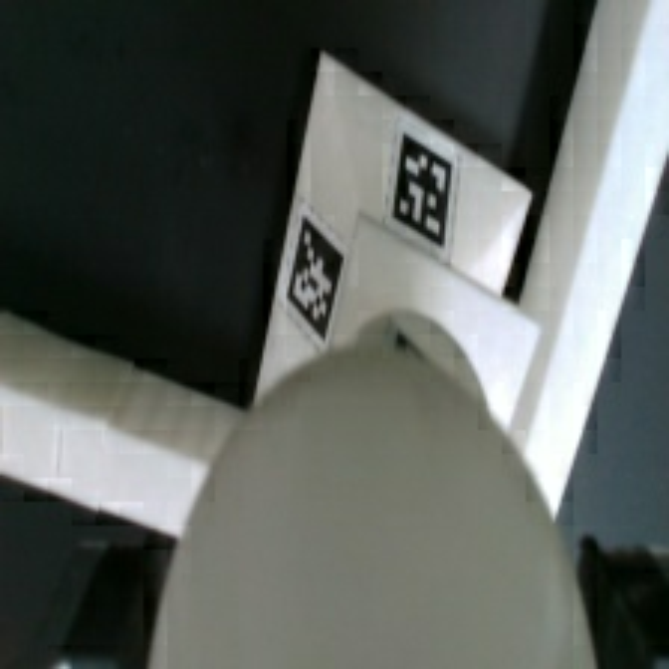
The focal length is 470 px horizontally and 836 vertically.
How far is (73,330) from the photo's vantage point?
19.3 cm

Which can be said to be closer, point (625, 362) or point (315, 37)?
point (315, 37)

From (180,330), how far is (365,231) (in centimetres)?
9.9

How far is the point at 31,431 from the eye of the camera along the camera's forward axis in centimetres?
16.7

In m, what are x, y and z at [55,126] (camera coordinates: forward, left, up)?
(0.176, 0.106, 0.042)

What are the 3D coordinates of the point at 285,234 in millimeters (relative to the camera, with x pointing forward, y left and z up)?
(190, 22, 21)

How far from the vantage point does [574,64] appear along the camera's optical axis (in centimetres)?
18.2

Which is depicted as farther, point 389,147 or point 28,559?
point 28,559

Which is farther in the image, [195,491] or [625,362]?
[625,362]

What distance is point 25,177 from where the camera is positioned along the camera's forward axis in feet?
0.59

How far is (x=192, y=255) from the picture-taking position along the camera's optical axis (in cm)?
18.9

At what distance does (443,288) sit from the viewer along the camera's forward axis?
0.437 feet

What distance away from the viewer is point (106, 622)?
7.1cm

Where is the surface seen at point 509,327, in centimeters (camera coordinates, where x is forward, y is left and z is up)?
(13.7, -4.9, 0.0)

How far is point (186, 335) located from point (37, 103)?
7.2 cm

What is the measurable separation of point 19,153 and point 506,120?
186 mm

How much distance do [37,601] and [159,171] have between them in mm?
133

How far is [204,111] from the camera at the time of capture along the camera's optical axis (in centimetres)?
17.8

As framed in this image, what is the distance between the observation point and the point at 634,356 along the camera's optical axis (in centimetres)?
21.1

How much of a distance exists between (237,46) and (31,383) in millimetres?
100

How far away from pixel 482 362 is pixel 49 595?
204mm
